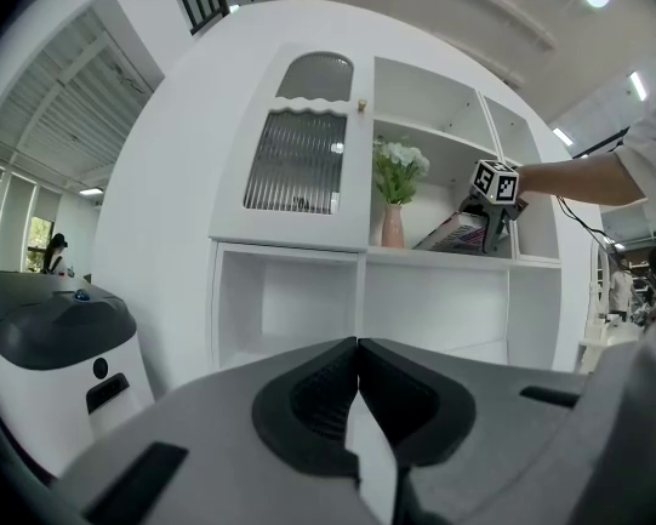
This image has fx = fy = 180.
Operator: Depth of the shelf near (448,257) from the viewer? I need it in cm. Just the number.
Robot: 33
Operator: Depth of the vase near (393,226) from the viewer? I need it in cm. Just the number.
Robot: 43
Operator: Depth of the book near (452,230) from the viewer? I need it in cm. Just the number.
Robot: 34
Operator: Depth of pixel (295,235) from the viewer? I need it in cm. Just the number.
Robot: 32
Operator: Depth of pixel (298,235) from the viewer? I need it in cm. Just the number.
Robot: 32
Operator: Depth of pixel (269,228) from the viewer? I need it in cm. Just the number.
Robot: 32
